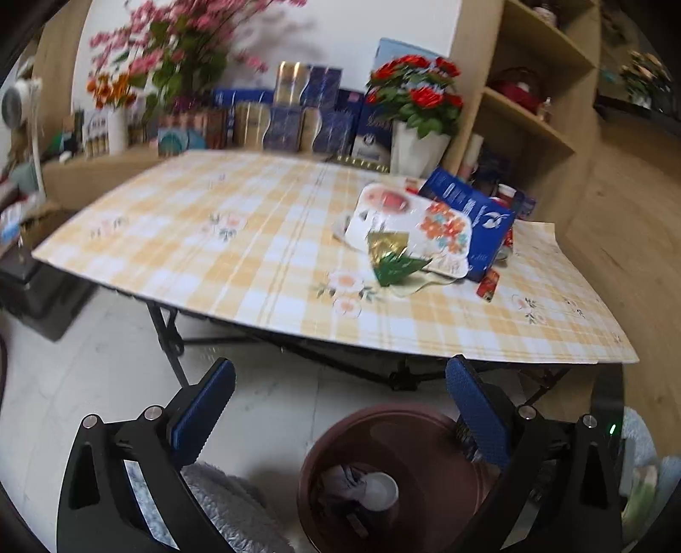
farther object (the point at 147,248 | the point at 331,393)	point at 331,393
the point at 530,355 distance from viewpoint (cm)	23.9
the point at 326,423 depth (cm)	61.6
the point at 235,239 camera distance (cm)	29.5
